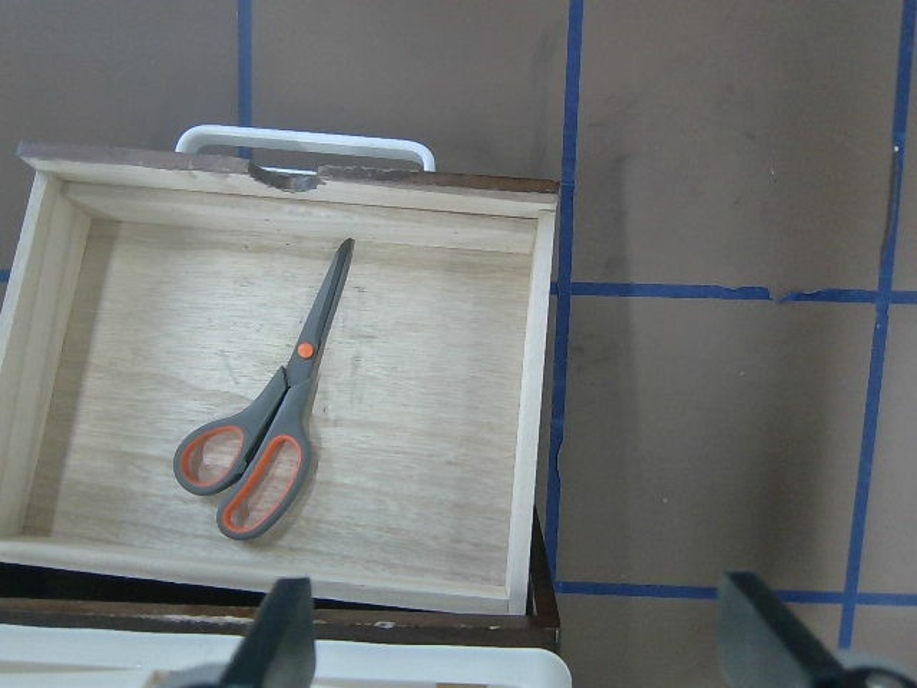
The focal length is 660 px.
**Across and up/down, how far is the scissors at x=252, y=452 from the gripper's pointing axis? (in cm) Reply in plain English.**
It's 14.3cm to the left and 3.2cm down.

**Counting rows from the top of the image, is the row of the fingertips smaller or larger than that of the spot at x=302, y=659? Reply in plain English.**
The row number is smaller for the fingertips.

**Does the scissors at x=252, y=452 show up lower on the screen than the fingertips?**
No.

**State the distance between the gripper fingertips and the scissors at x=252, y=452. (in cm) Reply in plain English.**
Around 29.1cm, I'd say.

